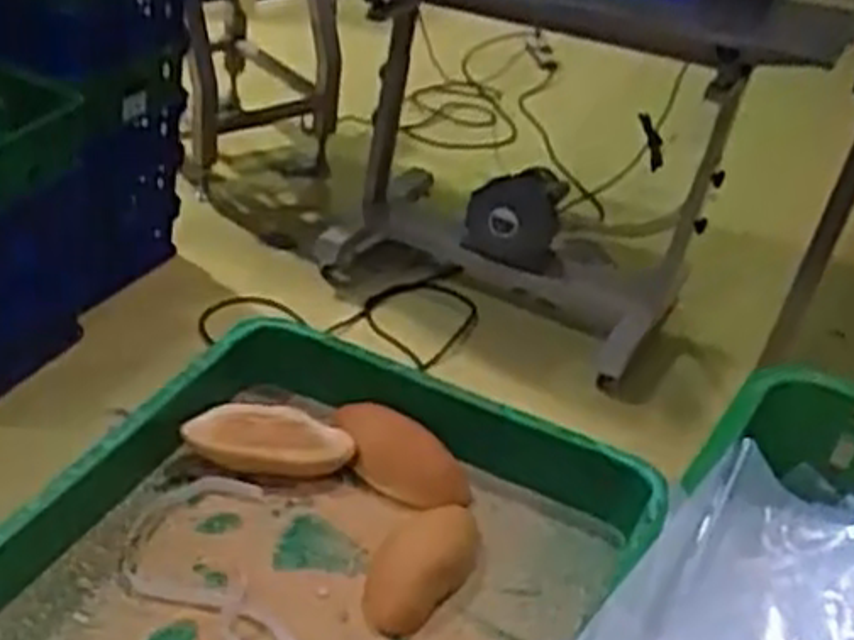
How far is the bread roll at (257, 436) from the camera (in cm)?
104.9
